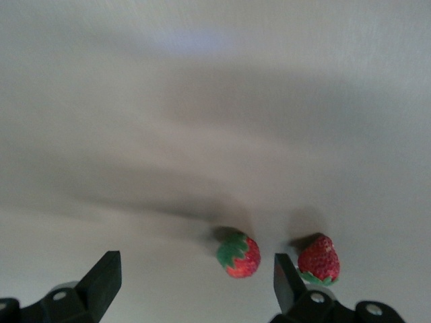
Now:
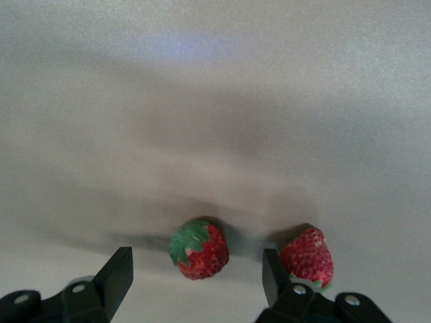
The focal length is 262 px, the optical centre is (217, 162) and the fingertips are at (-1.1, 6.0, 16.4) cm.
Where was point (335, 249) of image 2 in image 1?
[341, 251]
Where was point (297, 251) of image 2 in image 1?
[313, 255]
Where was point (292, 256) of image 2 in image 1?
[309, 259]
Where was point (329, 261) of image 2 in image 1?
[337, 262]
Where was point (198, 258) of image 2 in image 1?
[241, 264]
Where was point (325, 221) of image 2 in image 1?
[333, 230]
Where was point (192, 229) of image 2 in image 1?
[235, 242]
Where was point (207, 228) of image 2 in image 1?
[246, 241]
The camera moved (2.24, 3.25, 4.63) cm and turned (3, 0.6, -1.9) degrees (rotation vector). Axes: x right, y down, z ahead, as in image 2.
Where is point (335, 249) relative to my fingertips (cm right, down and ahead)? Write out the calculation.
Same point in image 1: (341, 251)
Lens distortion: small
Corrected for the turn = (341, 251) rotated by (-3, -0.6, 1.9) degrees = (337, 270)
Shift in y = 270 − 249 = 21 px
Pixels from centre = 270 − 162 = 108 px
Depth = (focal length × move down − pixels from centre × move ahead) / shift = (262 × 3.25 − 108 × 4.63) / 21 = (851.5 − 500.04) / 21 = 351.46 / 21 = 16.7 cm
Right of the camera ≈ 7.7 cm
Down from the camera ≈ 5.7 cm
Offset = (right, down, depth) − fingertips = (7.7, 5.7, 16.7) − (-1.1, 6.0, 16.4) = (8.8, -0.3, 0.3) cm
Between the fingers? no
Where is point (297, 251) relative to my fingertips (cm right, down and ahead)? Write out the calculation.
Same point in image 1: (313, 255)
Lens distortion: small
Corrected for the turn = (313, 255) rotated by (-3, -0.6, 1.9) degrees = (308, 274)
Shift in y = 274 − 251 = 23 px
Pixels from centre = 274 − 162 = 112 px
Depth = (focal length × move down − pixels from centre × move ahead) / shift = (262 × 3.25 − 112 × 4.63) / 23 = (851.5 − 518.56) / 23 = 332.94 / 23 = 14.5 cm
Right of the camera = (x − centre x) × depth / focal length = (297 − 217) × 14.5 / 262 = 4.4 cm
Down from the camera = (y − centre y) × depth / focal length = (251 − 162) × 14.5 / 262 = 4.9 cm
Offset = (right, down, depth) − fingertips = (4.4, 4.9, 14.5) − (-1.1, 6.0, 16.4) = (5.5, -1.1, -1.9) cm
Between the fingers? no
